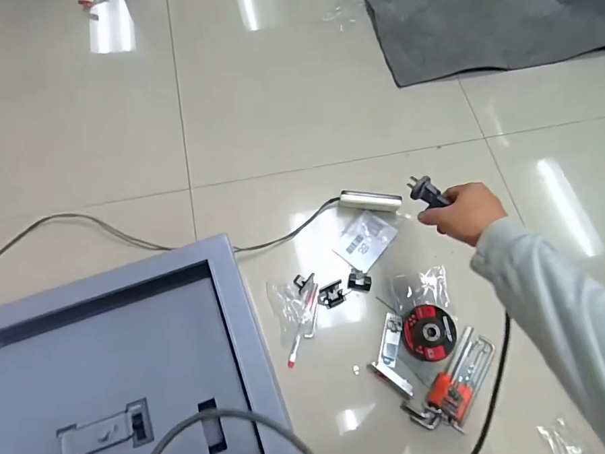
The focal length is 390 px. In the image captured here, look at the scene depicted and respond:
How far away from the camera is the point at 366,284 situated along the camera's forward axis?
673mm

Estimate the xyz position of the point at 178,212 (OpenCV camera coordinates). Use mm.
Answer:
(-229, -27, 725)

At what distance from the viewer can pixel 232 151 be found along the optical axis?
777mm

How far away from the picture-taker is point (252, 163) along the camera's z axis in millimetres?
770

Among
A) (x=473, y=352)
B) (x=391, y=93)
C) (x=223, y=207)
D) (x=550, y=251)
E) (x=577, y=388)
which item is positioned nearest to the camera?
(x=577, y=388)

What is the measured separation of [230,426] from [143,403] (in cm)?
11.4

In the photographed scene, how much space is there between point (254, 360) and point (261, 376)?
22 mm

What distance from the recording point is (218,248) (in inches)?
21.49

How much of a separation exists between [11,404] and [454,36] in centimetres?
103.9

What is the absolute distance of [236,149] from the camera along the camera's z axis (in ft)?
2.548

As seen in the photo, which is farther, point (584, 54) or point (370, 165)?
point (584, 54)

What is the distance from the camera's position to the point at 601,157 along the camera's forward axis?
4.414 ft

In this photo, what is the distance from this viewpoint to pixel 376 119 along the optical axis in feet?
2.624

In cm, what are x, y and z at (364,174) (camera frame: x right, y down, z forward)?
(11.9, -10.1, 75.3)

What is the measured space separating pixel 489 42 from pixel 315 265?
2.152 feet

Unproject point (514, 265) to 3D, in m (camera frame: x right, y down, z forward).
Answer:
(0.200, 0.037, 0.371)

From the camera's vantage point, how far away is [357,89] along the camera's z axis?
818 mm

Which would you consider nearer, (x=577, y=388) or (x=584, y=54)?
(x=577, y=388)

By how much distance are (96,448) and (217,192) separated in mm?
440

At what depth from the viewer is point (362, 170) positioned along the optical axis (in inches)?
29.81

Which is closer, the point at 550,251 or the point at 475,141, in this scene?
the point at 550,251

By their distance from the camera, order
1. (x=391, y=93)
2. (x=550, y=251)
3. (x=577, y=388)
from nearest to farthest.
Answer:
(x=577, y=388), (x=550, y=251), (x=391, y=93)

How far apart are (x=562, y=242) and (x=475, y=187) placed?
4.737ft
